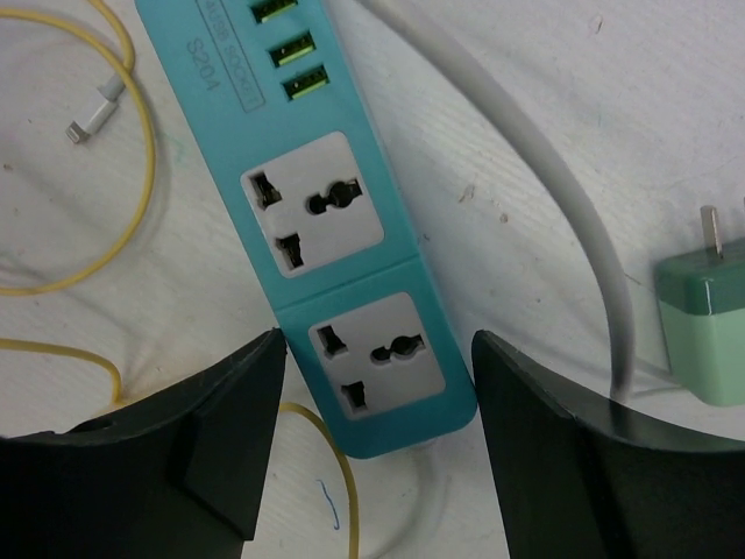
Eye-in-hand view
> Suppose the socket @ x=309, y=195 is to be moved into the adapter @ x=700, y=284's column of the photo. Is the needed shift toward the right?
Yes.
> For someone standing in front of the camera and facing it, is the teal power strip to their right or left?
Right.
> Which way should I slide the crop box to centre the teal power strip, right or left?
Left.
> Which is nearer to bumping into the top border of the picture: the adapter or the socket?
The socket.
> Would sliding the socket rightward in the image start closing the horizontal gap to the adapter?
Yes.
